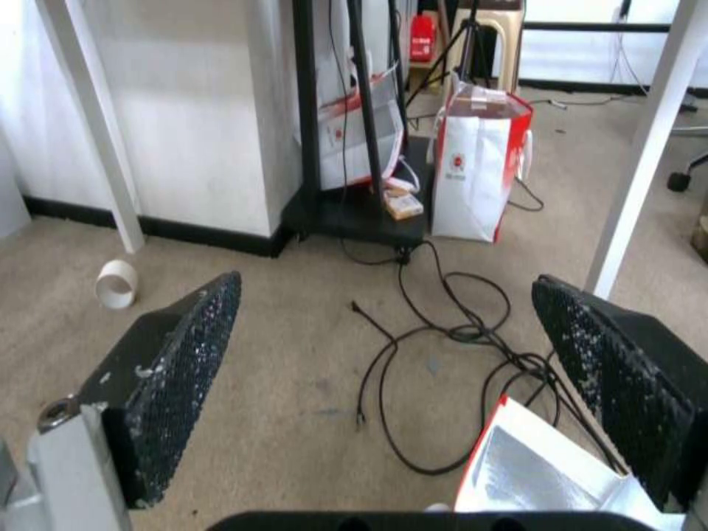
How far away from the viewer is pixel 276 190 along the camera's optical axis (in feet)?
3.293

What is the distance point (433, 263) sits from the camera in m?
1.002

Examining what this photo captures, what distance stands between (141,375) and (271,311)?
0.810 metres

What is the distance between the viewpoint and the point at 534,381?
712 millimetres

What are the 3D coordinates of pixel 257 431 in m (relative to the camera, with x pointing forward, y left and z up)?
(0.643, 0.184, -0.220)

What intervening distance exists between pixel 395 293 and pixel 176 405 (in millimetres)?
844

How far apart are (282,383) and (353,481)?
0.712 ft

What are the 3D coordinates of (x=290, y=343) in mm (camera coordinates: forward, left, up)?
(790, 151, -124)

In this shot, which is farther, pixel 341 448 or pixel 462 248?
pixel 462 248

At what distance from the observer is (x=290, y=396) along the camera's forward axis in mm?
694

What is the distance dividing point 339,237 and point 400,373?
1.447 feet

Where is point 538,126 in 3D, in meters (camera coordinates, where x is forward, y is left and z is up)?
(1.884, -0.947, 0.562)

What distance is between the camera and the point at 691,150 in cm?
162.8

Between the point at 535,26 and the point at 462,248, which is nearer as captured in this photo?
the point at 462,248

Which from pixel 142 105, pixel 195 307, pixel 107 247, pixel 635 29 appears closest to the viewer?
pixel 195 307

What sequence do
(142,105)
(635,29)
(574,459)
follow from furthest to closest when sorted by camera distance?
(635,29) > (142,105) > (574,459)

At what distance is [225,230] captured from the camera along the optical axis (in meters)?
1.026

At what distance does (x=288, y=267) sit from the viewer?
98.5cm

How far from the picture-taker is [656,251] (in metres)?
1.068

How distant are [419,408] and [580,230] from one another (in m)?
0.816

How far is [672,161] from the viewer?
1.535 metres

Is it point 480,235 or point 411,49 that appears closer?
point 480,235

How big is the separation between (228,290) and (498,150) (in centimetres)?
100.4
